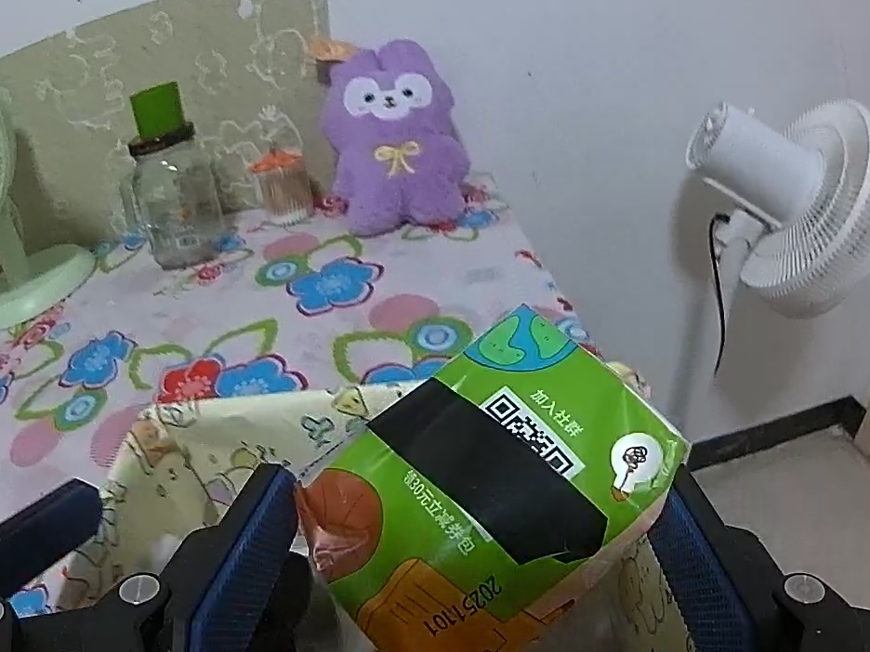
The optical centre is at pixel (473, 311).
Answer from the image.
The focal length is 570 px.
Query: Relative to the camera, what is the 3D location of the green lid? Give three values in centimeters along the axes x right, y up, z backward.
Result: [-30.3, 20.7, -46.5]
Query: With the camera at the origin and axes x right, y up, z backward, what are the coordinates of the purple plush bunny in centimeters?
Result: [-7.2, 18.6, -53.7]
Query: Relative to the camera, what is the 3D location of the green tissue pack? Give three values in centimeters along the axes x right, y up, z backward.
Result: [0.6, -3.1, -10.0]
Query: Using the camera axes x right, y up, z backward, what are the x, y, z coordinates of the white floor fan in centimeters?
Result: [39.4, 14.5, -56.8]
